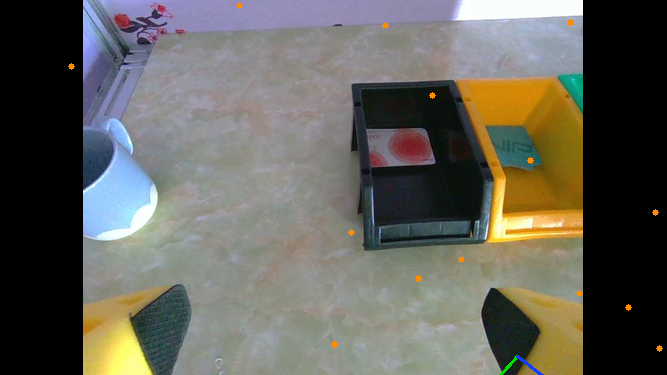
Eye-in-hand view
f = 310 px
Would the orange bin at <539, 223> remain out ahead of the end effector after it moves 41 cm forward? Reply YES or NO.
NO

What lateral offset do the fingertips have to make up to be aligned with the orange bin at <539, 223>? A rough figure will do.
right: 20 cm

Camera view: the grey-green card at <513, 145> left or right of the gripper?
right

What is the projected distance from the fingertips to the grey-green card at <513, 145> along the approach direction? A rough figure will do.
approximately 29 cm

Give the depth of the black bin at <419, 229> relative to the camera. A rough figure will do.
approximately 29 cm

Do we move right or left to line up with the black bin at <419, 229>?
right

